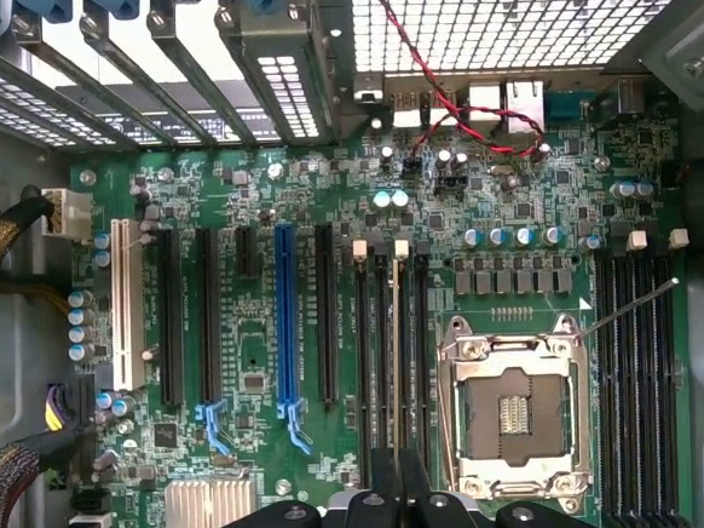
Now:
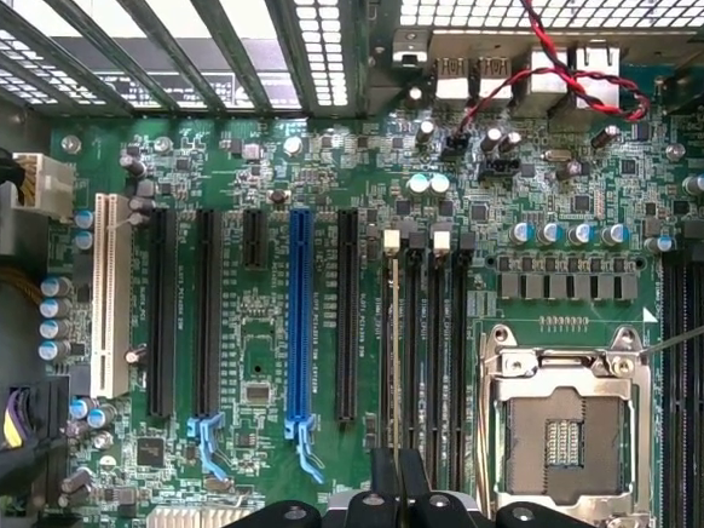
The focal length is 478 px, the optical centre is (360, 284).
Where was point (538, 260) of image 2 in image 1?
[488, 260]
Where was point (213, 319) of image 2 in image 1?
[213, 320]
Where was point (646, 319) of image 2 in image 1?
[582, 306]
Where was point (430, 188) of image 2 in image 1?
[392, 203]
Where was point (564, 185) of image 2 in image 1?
[508, 195]
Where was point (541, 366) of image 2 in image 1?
[492, 350]
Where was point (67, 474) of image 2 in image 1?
[96, 455]
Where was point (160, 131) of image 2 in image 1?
[162, 163]
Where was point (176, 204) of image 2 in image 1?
[178, 224]
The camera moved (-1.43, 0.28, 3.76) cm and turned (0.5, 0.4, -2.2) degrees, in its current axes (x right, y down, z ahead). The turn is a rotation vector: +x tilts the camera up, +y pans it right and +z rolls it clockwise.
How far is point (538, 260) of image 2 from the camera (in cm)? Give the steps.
In image 1: (488, 260)
Lens distortion: small
With the camera's turn undone = (488, 260) rotated by (-0.5, -0.4, 2.2) degrees = (485, 269)
Disparity in x = 485 - 538 = -53 px
Pixels from centre = 485 - 360 = 125 px
Depth = (focal length * move right - pixels from centre * move ahead) / disparity = (478 * (-1.43) - 125 * 3.76) / (-53) = (-683.54 - 470) / (-53) = -1153.54 / (-53) = 21.8 cm
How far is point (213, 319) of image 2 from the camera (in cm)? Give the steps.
In image 1: (213, 320)
Lens distortion: small
With the camera's turn undone = (213, 320) rotated by (-0.5, -0.4, 2.2) degrees = (208, 319)
Disparity in x = 208 - 213 = -5 px, too small to triangulate
Depth: about 21.1 cm
